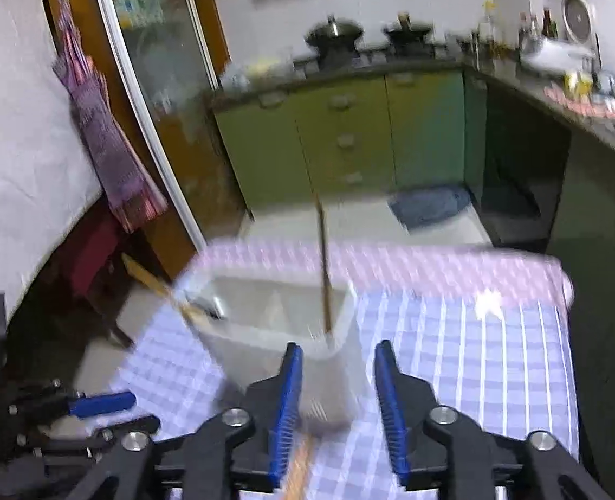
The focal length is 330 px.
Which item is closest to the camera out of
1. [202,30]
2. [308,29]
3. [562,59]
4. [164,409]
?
[164,409]

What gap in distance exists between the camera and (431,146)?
1643 mm

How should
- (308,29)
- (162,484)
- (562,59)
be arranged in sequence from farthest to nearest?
(308,29)
(562,59)
(162,484)

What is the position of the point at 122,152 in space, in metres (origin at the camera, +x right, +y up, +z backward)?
(-0.709, 0.379, -1.102)

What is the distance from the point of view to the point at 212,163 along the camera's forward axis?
163.2 cm

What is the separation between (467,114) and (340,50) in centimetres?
74.6

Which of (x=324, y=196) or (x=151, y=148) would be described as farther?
(x=324, y=196)

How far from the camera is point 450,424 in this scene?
0.236ft

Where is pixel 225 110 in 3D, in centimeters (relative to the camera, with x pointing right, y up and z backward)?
(-43.1, 72.4, -159.5)

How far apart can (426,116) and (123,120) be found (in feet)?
4.580

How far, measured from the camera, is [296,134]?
166.4 centimetres

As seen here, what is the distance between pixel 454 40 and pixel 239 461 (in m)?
2.191

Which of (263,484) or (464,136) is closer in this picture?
(263,484)

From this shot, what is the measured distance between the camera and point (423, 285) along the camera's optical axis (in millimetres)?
434

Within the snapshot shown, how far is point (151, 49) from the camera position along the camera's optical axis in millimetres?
1093

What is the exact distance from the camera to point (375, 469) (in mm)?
266

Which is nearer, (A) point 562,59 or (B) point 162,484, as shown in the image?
(B) point 162,484

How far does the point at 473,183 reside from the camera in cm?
161.0

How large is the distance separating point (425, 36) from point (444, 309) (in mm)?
1686

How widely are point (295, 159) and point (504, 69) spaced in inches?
45.56

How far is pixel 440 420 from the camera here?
74 millimetres

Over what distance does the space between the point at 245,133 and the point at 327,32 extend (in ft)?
2.241

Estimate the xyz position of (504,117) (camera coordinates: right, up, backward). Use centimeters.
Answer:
(74.3, 52.8, -105.2)
